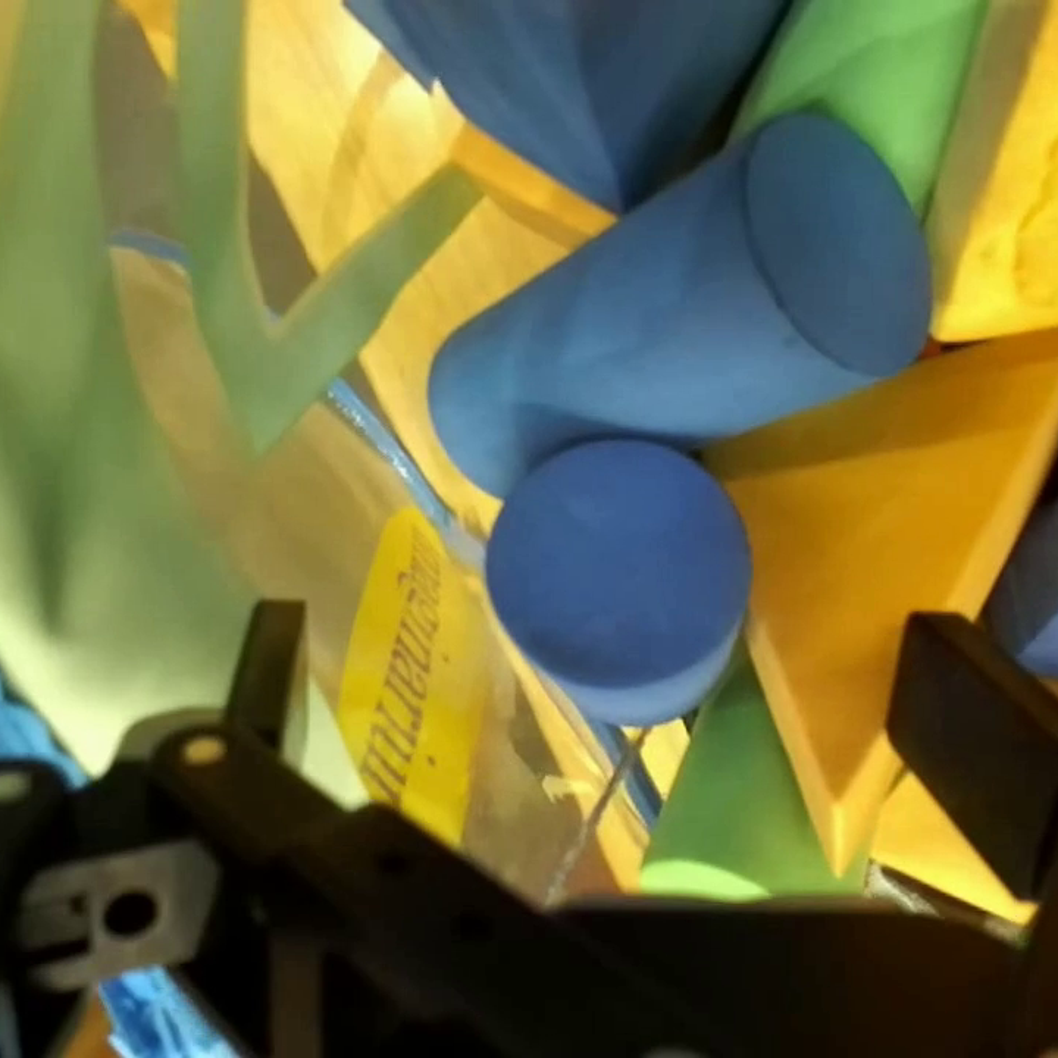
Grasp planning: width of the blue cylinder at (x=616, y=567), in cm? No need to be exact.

4 centimeters, roughly.

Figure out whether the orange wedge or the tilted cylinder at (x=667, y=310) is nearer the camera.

The closer one is the tilted cylinder.

